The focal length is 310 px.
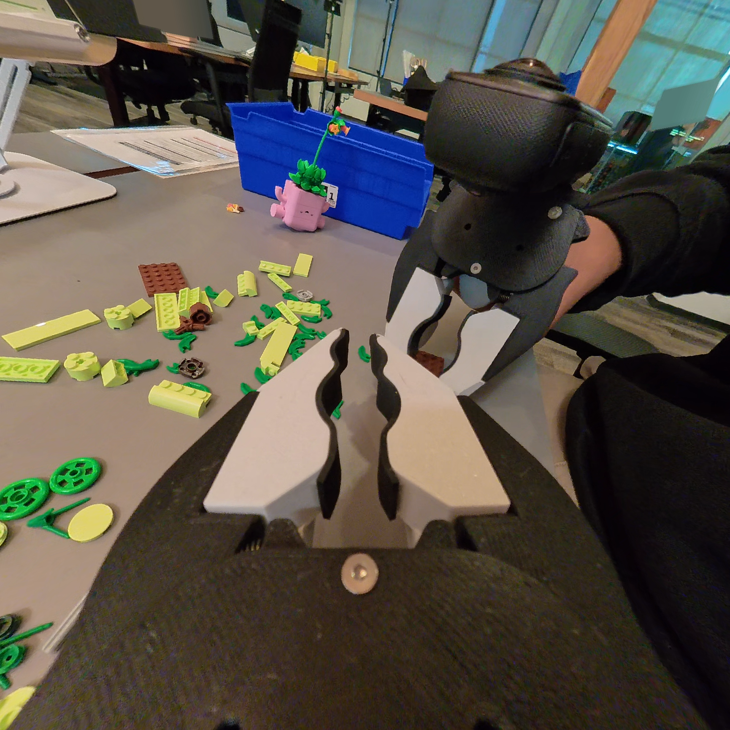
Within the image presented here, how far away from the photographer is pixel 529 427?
25.2 cm

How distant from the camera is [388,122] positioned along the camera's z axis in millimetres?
1689

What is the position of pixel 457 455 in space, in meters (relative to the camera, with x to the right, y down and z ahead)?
(0.023, 0.022, 0.075)

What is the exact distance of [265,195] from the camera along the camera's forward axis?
0.480 m

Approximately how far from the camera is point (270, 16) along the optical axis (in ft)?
5.047

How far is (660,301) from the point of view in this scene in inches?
95.13

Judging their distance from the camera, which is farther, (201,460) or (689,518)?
(689,518)

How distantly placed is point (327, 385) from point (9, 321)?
26.0 cm

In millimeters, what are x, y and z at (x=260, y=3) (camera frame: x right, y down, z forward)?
(-798, -2755, 2335)

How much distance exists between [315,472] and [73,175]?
530 mm

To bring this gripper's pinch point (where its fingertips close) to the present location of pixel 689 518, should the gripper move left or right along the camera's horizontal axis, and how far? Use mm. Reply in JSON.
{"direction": "right", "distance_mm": 176}

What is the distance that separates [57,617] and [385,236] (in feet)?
1.613

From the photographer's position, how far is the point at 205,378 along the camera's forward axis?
21.4 centimetres

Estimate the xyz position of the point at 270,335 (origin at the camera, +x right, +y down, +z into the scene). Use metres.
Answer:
(-0.081, -0.025, 0.260)

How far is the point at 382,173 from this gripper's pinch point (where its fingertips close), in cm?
36.3

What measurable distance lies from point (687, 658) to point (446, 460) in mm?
208

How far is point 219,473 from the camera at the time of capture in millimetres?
71

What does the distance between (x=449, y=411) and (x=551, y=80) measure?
99 mm

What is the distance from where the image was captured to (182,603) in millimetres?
47

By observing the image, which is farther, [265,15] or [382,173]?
[265,15]

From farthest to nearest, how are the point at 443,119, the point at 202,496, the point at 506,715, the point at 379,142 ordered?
the point at 379,142 → the point at 443,119 → the point at 202,496 → the point at 506,715

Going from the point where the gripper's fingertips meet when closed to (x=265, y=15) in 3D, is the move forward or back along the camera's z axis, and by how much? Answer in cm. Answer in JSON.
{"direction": "forward", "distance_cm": 136.7}

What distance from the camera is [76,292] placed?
244mm

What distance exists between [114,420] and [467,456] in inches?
7.88

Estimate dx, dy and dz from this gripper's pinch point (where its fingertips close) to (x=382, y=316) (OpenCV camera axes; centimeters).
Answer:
(1.8, -3.6, 16.7)

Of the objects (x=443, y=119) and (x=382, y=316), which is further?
(x=382, y=316)

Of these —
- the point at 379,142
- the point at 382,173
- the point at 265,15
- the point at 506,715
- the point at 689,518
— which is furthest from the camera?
the point at 265,15
